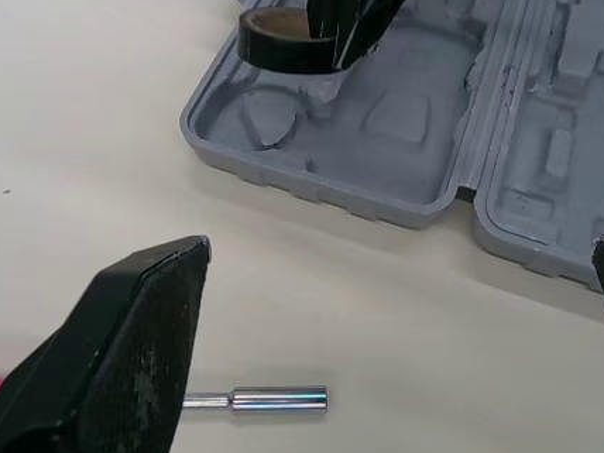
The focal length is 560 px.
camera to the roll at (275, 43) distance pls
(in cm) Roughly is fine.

18 centimeters from the camera.

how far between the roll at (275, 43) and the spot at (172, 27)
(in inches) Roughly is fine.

Best guess: 5 inches.

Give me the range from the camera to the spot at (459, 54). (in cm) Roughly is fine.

Somewhere near 26 centimeters.

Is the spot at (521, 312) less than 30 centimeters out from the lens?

yes

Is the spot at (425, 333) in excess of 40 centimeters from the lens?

no

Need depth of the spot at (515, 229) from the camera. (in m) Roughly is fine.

0.20 meters.

